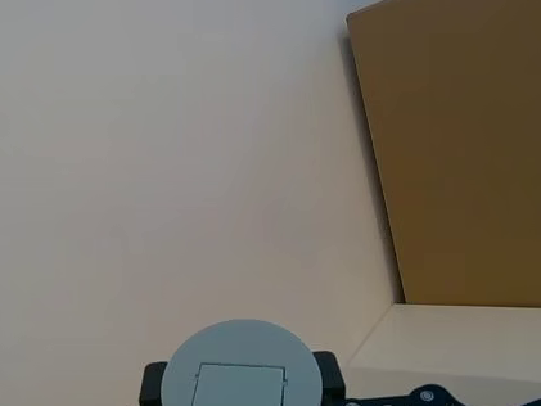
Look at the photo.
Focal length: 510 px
In terms of distance to the camera, between the brown cardboard panel located at (501, 140) and the spot at (88, 88) the larger belongs to the brown cardboard panel located at (501, 140).
The spot at (67, 90) appears at a camera distance of 44 cm.
The Euclidean distance from the brown cardboard panel located at (501, 140) to the spot at (88, 88) measures 63 cm.
In this image, the spot at (488, 335) is behind the spot at (216, 386) by roughly 64 cm.
The extra depth of the spot at (300, 243) over the spot at (3, 203) is 35 cm.
The camera's distance to the spot at (474, 266) comes out to 89 cm.
The distance of the spot at (3, 203) from the spot at (474, 266) is about 76 cm.
